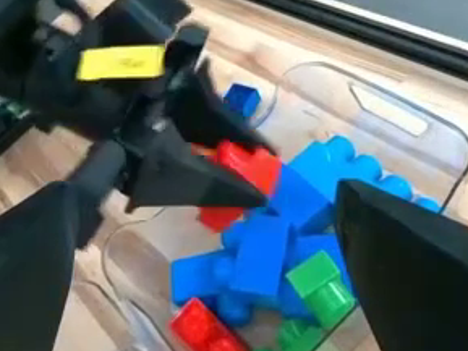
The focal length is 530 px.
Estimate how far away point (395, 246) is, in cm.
8.3
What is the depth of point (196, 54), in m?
0.36
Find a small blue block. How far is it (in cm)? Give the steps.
Location: (255, 282)
Endpoints: (251, 297), (271, 217)
Span in the image = sqrt((271 - 251)**2 + (297 - 217)**2) = 82 px
Physical span ~ 6.4 cm
Distance = focal length * physical span / span in the image = 530 * 6.4 / 82 = 41.4 cm
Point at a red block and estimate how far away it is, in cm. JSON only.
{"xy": [204, 334], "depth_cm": 40.1}
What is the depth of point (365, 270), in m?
0.09
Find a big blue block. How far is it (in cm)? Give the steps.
Location: (201, 272)
Endpoints: (197, 257), (205, 296)
Span in the image = sqrt((205 - 197)**2 + (296 - 257)**2) = 40 px
Physical span ~ 3.4 cm
Distance = focal length * physical span / span in the image = 530 * 3.4 / 40 = 45.0 cm
